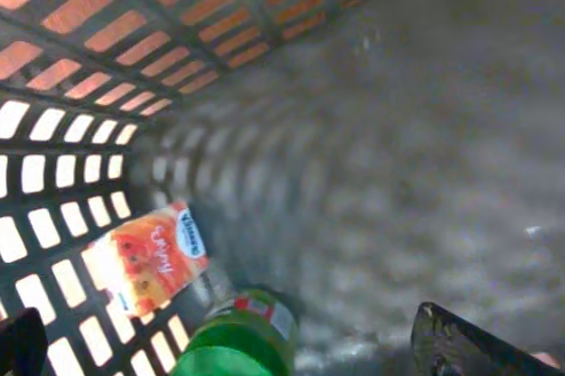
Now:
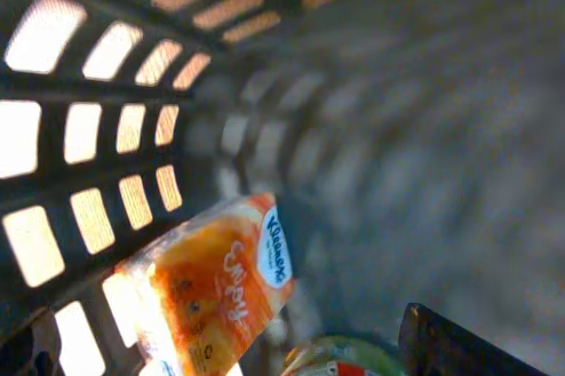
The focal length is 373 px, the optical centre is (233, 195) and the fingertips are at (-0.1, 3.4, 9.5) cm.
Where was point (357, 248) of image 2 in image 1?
[242, 229]
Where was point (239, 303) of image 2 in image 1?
[165, 263]
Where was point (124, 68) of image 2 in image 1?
[85, 135]
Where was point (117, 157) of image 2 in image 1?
[85, 185]
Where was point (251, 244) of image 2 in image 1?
[169, 228]
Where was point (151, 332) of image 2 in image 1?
[110, 276]
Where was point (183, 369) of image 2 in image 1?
[129, 294]
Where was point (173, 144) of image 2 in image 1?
[121, 178]
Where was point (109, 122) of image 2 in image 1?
[79, 166]
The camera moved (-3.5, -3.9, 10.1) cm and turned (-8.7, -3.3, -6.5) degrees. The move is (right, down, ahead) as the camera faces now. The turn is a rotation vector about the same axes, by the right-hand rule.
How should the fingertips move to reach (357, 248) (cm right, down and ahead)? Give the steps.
Match in image 1: (242, 229)
Lens distortion: small
Without the rotation = (242, 229) rotated by (8.7, 3.3, 6.5) degrees = (263, 174)
Shift in x = 263 - 357 = -94 px
Pixels from centre = 263 - 233 = 30 px
Depth = (focal length * move right - pixels from centre * move ahead) / shift = (373 * (-3.5) - 30 * 10.1) / (-94) = (-1305.5 - 303) / (-94) = -1608.5 / (-94) = 17.1 cm
Right of the camera = (x - centre x) * depth / focal length = (357 - 233) * 17.1 / 373 = 5.7 cm
Down from the camera = (y - centre y) * depth / focal length = (248 - 195) * 17.1 / 373 = 2.4 cm
From the fingertips = (right, down, depth) - fingertips = (5.7, 2.4, 17.1) - (-0.1, 3.4, 9.5) = (5.8, -1.0, 7.6) cm
Between the fingers? no
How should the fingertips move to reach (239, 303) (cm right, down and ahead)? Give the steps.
Match in image 1: (165, 263)
Lens distortion: small
Without the rotation = (165, 263) rotated by (8.7, 3.3, 6.5) degrees = (184, 199)
Shift in y = 199 - 303 = -104 px
Pixels from centre = 199 - 195 = 4 px
Depth = (focal length * move down - pixels from centre * move ahead) / shift = (373 * (-3.9) - 4 * 10.1) / (-104) = (-1454.7 - 40.4) / (-104) = -1495.1 / (-104) = 14.4 cm
Right of the camera = (x - centre x) * depth / focal length = (239 - 233) * 14.4 / 373 = 0.2 cm
Down from the camera = (y - centre y) * depth / focal length = (303 - 195) * 14.4 / 373 = 4.2 cm
From the fingertips = (right, down, depth) - fingertips = (0.2, 4.2, 14.4) - (-0.1, 3.4, 9.5) = (0.3, 0.8, 4.9) cm
Between the fingers? no
